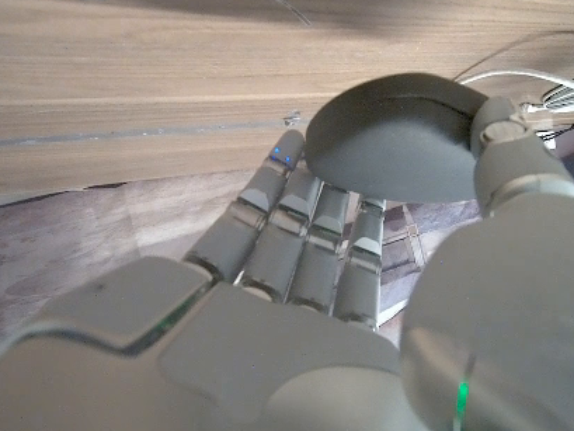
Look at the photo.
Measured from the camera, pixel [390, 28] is 22.0 centimetres away.
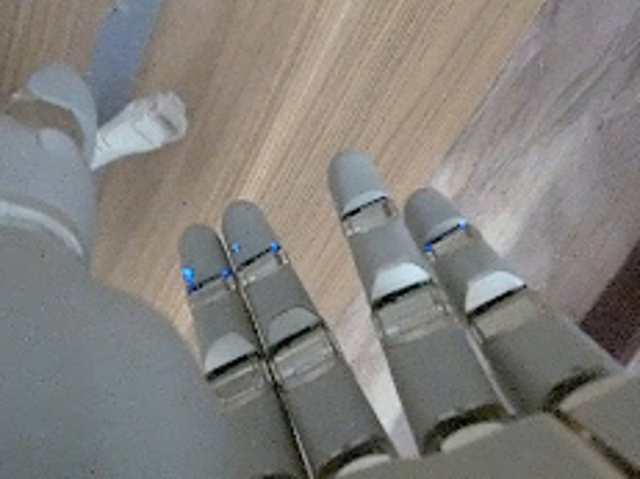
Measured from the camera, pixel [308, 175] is 32.6 centimetres away.
